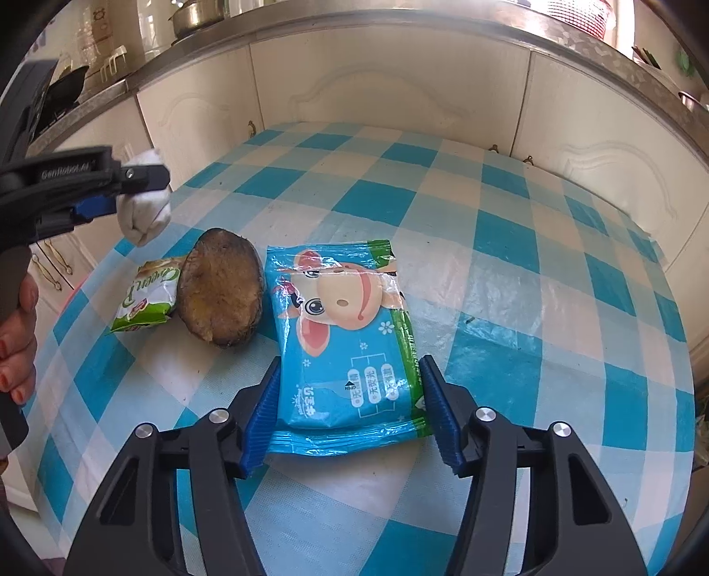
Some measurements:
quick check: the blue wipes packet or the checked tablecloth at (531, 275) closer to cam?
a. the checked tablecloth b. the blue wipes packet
b
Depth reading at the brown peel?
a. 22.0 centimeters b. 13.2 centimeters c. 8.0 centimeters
b
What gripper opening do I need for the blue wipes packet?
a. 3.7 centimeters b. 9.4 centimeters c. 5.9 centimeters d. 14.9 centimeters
c
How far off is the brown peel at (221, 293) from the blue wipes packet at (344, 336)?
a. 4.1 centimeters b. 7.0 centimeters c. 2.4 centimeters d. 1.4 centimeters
b
